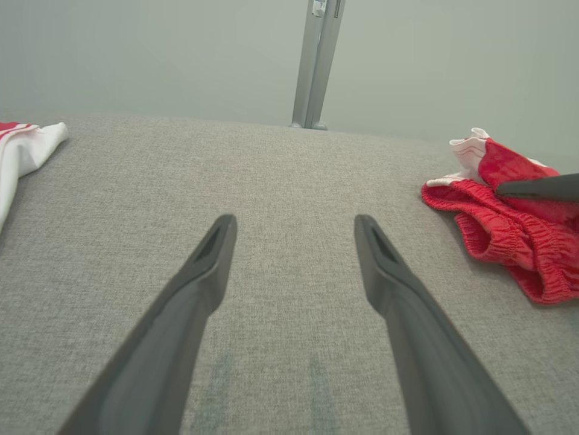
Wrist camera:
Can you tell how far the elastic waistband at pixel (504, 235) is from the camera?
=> Depth: 19.9 centimeters.
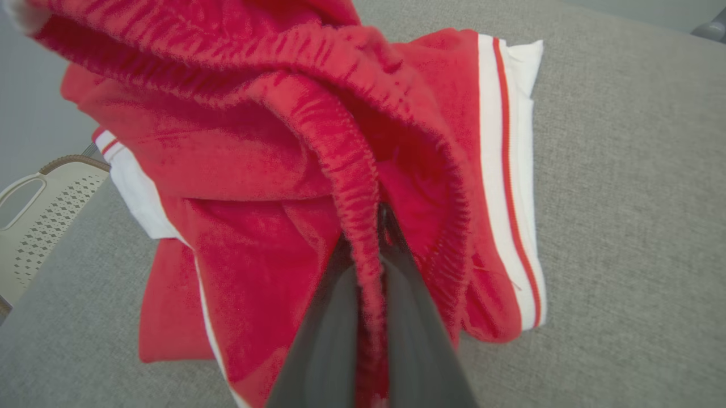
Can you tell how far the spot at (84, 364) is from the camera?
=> Depth: 13.3 centimeters.
